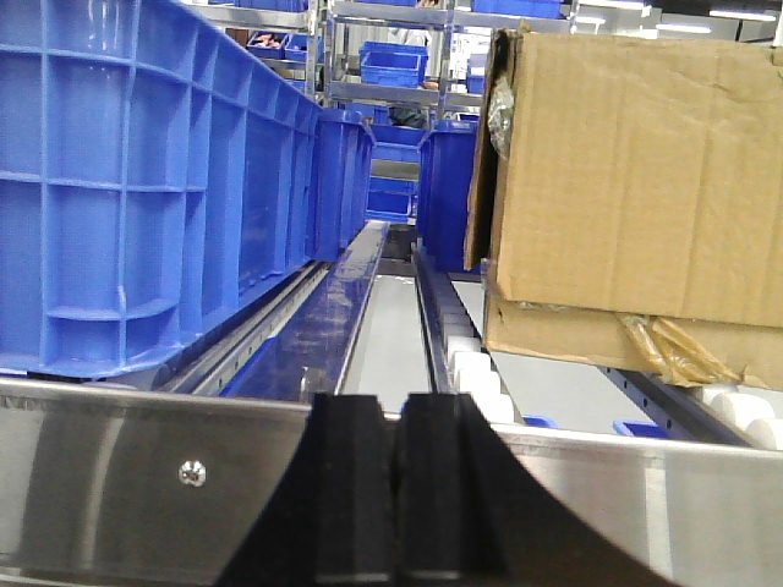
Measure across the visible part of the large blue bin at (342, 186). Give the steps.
Real span ≈ 15.6 cm
Edge pixels: (340, 247), (346, 111)
Apparent span = √((346 - 340)² + (247 - 111)²) = 136 px
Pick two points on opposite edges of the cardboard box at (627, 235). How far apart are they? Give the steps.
Real span ≈ 19.1 cm
Edge pixels: (621, 367), (637, 40)
Apparent span = √((637 - 621)² + (367 - 40)²) = 327 px
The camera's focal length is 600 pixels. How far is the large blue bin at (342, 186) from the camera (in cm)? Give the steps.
Depth = focal length · real span / apparent span = 600 · 15.6 / 136 = 68.8 cm
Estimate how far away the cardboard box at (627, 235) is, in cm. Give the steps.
Depth = focal length · real span / apparent span = 600 · 19.1 / 327 = 35.0 cm
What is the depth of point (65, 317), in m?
0.25
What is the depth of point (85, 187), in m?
0.25
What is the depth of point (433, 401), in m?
0.11
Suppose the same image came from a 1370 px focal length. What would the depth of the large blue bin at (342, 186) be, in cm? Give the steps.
Depth = focal length · real span / apparent span = 1370 · 15.6 / 136 = 157.1 cm
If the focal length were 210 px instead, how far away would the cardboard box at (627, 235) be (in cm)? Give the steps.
Depth = focal length · real span / apparent span = 210 · 19.1 / 327 = 12.3 cm
